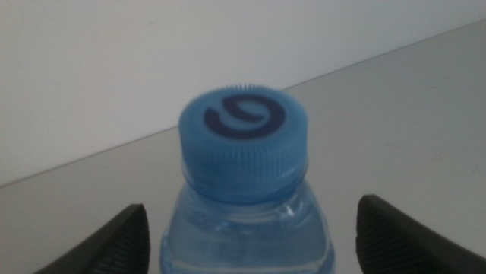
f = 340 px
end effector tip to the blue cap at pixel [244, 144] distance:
22 centimeters
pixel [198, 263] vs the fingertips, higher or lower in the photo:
lower
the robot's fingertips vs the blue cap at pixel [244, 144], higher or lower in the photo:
lower
